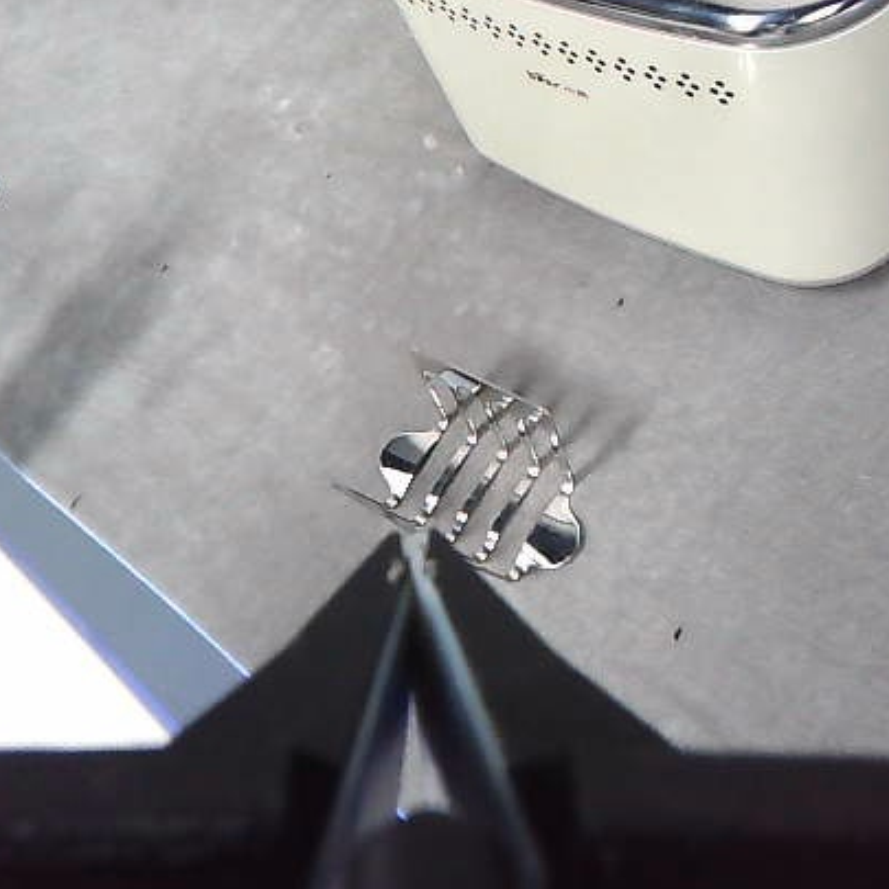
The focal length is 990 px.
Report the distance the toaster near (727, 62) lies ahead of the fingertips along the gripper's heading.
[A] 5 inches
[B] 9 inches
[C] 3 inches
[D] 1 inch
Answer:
B
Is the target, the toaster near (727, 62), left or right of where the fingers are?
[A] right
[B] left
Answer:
A
